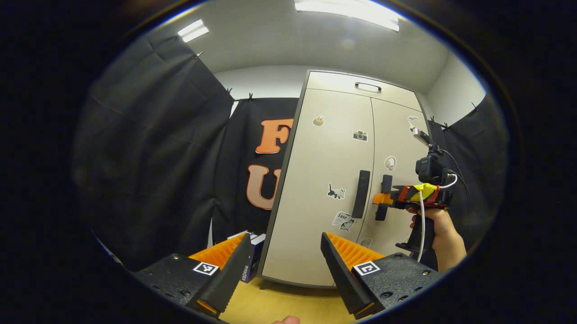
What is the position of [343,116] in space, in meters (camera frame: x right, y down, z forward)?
(0.191, -0.182, 0.440)

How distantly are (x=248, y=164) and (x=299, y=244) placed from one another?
828 millimetres

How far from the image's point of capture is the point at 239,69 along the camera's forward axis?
1974 millimetres

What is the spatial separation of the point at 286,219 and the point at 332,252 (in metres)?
0.303

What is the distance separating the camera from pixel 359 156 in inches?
15.48

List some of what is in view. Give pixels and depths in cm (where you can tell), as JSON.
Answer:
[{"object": "floor", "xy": [288, 303]}, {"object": "long light panel", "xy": [347, 10]}, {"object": "smaller strip light", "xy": [193, 29]}, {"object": "white wall", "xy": [266, 83], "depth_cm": 173.4}, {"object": "ceiling", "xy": [293, 40]}]

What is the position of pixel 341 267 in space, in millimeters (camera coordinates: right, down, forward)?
(39, 87, 74)

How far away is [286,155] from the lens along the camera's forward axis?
0.432 metres

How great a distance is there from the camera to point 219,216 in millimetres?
961

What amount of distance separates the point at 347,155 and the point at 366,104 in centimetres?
25.8

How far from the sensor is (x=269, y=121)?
44.06 inches

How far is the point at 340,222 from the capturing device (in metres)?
0.357

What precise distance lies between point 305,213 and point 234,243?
0.972 feet

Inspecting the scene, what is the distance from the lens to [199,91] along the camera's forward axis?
2.312 feet

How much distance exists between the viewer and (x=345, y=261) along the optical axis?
0.271 feet

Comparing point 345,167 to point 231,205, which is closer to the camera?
point 345,167

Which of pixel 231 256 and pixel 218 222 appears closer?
pixel 231 256
